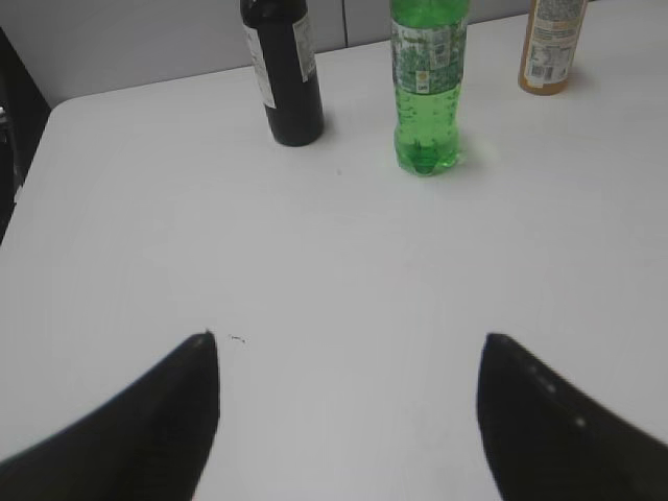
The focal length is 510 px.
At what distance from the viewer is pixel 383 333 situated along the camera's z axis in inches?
15.20

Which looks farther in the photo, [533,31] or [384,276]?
[533,31]

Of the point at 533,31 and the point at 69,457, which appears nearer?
the point at 69,457

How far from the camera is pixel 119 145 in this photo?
0.57 meters

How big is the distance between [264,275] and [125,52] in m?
0.38

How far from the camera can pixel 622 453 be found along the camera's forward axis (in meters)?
0.07

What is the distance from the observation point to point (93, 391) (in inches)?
14.74

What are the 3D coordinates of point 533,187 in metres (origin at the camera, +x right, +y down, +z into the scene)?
(0.178, -0.044, 0.467)

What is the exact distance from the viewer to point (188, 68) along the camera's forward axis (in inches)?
25.89

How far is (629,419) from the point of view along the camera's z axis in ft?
1.06

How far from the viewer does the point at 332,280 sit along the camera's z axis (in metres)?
0.42

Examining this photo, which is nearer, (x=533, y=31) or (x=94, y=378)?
(x=94, y=378)

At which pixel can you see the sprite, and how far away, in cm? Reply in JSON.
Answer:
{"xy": [426, 93], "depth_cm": 42.3}

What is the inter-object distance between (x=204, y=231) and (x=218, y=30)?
0.29 m

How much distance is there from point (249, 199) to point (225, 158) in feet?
0.25

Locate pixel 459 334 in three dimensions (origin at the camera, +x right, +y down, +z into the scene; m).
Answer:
(0.090, 0.073, 0.378)

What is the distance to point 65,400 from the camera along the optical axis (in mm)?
372

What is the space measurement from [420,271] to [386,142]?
176mm
